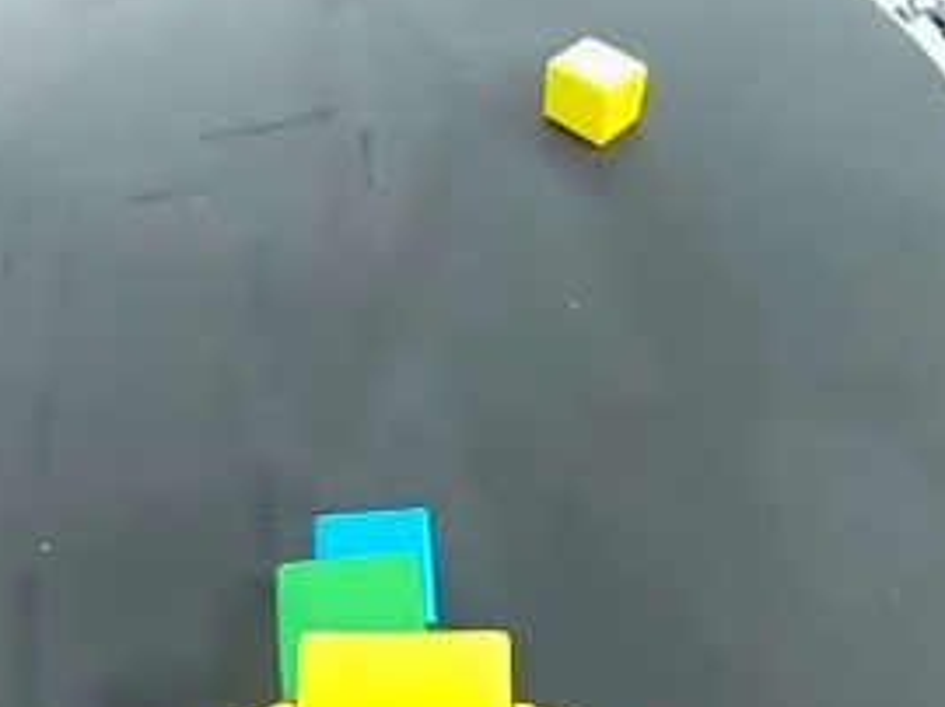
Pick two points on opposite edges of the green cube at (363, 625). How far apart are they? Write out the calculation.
True size ≈ 3.1 cm
Opposite edges: (277, 631), (423, 621)
Size in pixels = √((423 - 277)² + (631 - 621)²) = 146 px
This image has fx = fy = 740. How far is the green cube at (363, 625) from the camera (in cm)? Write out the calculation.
Distance = focal length · true size / size in pixels = 740 · 3.1 / 146 = 15.7 cm
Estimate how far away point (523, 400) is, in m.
0.24
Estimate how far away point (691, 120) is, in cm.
29.2
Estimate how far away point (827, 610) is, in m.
0.20
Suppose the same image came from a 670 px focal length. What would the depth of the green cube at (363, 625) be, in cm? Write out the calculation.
Distance = focal length · true size / size in pixels = 670 · 3.1 / 146 = 14.2 cm
